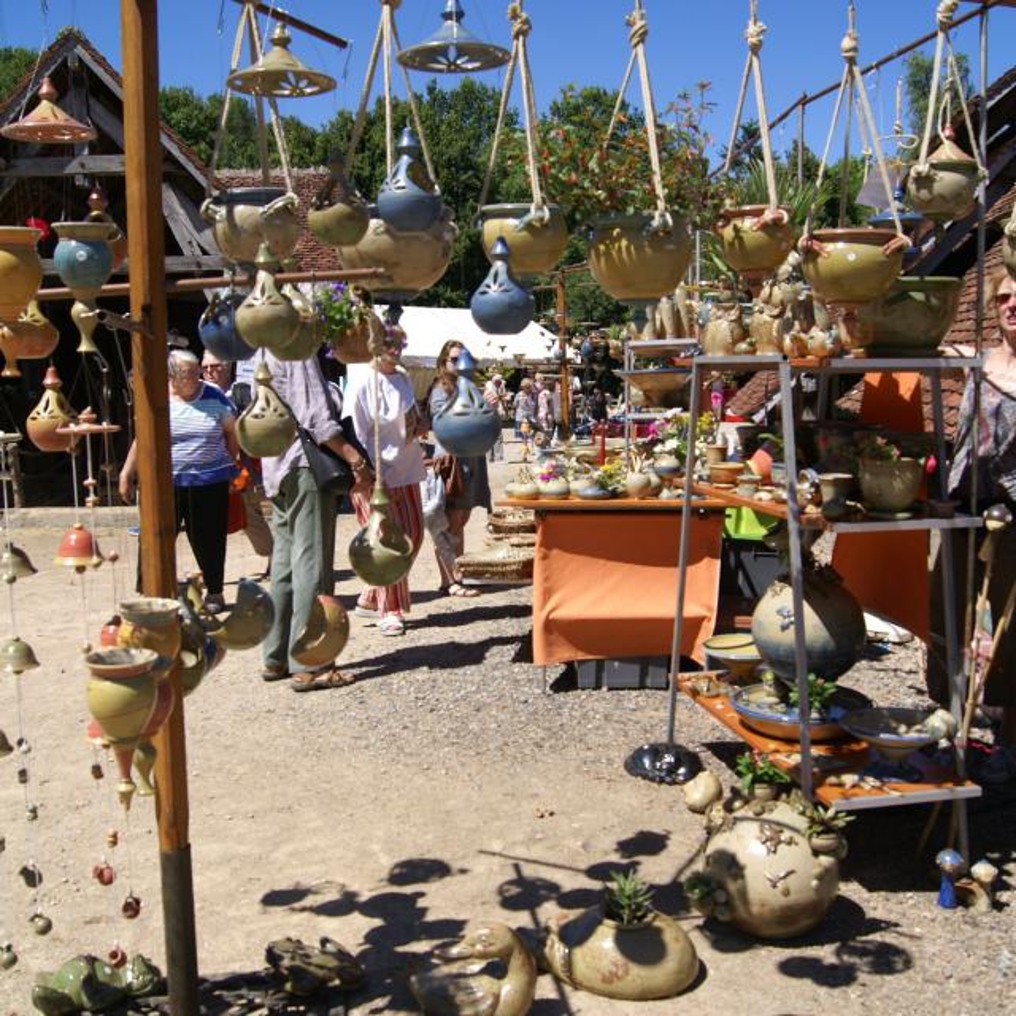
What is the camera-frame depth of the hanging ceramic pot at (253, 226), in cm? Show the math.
Opposite edges: (203, 219), (303, 219)
Real span parallel to the image plane ≈ 19.9 cm
Span in the image = 303 - 203 = 100 px
Focal length ≈ 1060 px
Distance = focal length · real span / span in the image = 1060 · 19.9 / 100 = 210.9 cm
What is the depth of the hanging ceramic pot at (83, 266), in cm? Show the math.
Opposite edges: (83, 221), (83, 300)
Real span parallel to the image plane ≈ 15.1 cm
Span in the image = 300 - 221 = 79 px
Distance = focal length · real span / span in the image = 1060 · 15.1 / 79 = 202.6 cm
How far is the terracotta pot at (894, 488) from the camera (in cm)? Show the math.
Opposite edges: (858, 479), (923, 479)
Real span parallel to the image plane ≈ 18.7 cm
Span in the image = 923 - 858 = 65 px
Distance = focal length · real span / span in the image = 1060 · 18.7 / 65 = 305.0 cm
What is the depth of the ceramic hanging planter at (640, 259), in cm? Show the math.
Opposite edges: (588, 258), (691, 258)
Real span parallel to the image plane ≈ 23.0 cm
Span in the image = 691 - 588 = 103 px
Distance = focal length · real span / span in the image = 1060 · 23.0 / 103 = 236.7 cm
